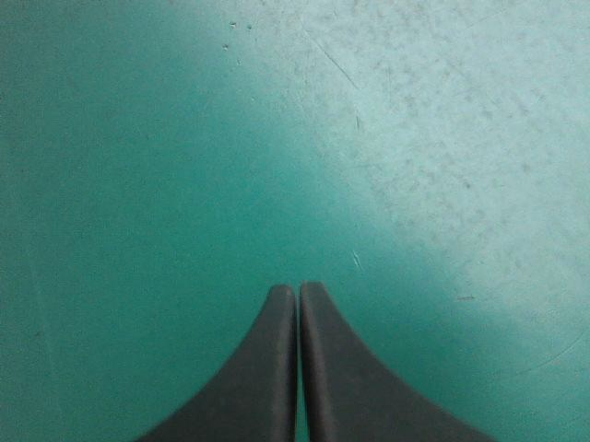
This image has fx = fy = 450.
The teal-green cover at (138,138) — depth? I need it in centimetres.
26.7 cm or so.
Report the depth value at the spot at (135,293). I need it in centimetres.
The spot at (135,293) sits about 25.7 cm away.
What's the range from the camera to the spot at (214,247)? I need it in centimetres.
I'd estimate 24.6 cm.
Please report the distance between the lens and the spot at (230,367). I need it in centimetres.
It's roughly 8.0 cm from the lens.
